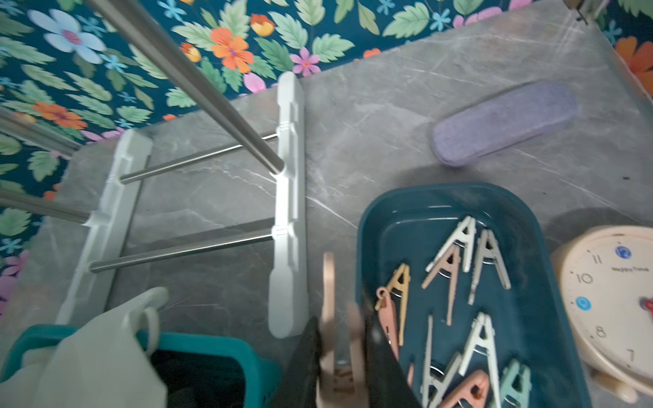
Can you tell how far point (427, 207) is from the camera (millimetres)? Measured from the camera, point (427, 207) is 264 mm away.
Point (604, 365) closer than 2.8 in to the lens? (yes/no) no
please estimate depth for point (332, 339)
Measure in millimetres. Measured from the camera, point (332, 339) is 84 mm away.
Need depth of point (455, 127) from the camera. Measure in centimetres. Point (455, 127) lies at roughly 28.2 cm from the camera.
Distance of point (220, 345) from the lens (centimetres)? The depth of point (220, 345) is 20.1 cm.
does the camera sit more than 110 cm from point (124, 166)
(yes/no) no
